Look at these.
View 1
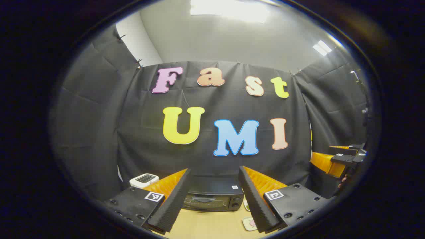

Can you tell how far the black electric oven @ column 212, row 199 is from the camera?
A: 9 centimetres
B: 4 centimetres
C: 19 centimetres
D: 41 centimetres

D

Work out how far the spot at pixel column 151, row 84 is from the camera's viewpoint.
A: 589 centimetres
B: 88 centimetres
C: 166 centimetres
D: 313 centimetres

B

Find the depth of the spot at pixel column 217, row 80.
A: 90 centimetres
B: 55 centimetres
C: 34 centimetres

A

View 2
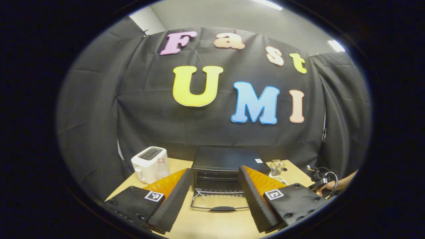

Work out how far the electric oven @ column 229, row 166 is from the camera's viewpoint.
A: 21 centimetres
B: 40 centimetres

B

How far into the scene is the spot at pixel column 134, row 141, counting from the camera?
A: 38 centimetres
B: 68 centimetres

B

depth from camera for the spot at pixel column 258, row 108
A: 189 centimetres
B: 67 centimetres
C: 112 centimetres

B

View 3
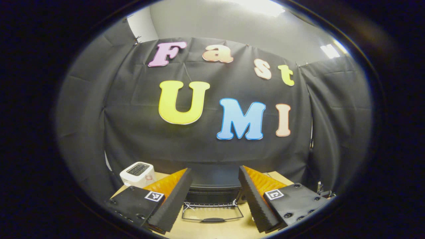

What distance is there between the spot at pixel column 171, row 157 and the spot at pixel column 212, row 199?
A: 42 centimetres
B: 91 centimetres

A

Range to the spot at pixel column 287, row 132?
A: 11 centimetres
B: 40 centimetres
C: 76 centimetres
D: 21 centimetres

C

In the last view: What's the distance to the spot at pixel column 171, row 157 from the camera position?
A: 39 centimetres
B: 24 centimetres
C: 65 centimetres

C

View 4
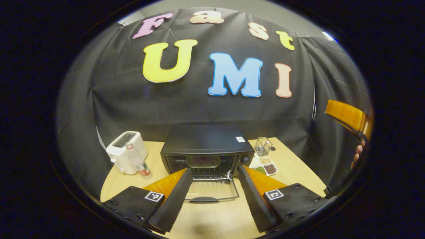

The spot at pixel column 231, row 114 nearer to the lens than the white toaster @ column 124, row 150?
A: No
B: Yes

A

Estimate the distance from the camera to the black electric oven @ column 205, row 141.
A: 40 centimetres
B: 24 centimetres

A

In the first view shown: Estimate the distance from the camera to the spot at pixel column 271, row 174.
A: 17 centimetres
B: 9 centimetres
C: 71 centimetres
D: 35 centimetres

C

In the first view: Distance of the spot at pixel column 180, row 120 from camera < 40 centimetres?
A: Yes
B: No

B

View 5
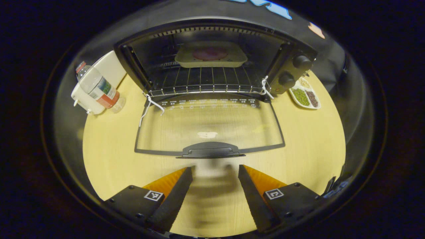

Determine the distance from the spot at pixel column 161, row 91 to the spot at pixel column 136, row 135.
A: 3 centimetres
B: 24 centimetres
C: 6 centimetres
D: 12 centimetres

D

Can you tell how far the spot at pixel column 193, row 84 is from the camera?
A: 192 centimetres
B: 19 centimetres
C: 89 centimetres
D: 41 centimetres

B

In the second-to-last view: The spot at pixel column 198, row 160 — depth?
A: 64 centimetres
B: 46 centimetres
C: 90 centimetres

B

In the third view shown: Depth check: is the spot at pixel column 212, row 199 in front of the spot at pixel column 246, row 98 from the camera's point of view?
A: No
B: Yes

B

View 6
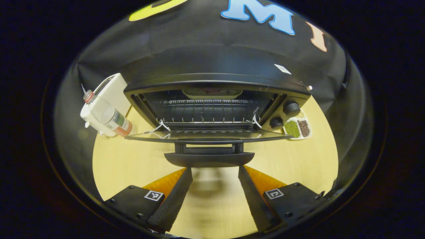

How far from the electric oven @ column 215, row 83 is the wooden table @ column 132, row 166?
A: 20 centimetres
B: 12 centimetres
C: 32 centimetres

C

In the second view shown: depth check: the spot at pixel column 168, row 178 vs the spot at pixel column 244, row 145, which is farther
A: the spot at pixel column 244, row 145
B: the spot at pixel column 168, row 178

A

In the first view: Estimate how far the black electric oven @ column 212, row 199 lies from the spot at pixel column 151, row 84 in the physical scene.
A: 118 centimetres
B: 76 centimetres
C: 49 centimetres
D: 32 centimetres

A

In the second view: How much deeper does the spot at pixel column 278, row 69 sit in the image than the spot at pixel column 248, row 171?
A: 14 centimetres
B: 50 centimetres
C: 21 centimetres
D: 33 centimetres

B

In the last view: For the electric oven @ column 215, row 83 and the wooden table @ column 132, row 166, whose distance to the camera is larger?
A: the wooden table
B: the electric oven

A

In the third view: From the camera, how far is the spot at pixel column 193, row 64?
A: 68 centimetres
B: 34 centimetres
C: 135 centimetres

A

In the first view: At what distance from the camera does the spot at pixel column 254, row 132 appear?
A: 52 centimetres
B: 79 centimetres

B

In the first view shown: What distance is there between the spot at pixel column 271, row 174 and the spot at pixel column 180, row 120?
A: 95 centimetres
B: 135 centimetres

A

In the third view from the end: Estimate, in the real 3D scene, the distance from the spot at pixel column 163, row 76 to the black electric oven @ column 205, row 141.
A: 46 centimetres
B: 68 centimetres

A

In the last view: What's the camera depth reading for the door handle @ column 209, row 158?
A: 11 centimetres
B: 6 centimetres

A

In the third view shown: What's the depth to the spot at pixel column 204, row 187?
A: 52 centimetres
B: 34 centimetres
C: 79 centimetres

B

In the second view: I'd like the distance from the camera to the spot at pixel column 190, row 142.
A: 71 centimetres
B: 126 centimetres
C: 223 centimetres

A

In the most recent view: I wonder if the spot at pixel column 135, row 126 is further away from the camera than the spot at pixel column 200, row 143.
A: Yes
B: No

A

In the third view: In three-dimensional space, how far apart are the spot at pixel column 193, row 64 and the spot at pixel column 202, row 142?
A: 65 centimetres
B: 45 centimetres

A

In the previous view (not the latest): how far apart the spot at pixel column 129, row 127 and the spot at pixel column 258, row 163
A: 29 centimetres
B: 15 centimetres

A

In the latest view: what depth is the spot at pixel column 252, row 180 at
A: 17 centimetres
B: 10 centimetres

B

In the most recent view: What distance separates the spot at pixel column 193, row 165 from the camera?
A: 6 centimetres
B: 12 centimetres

B

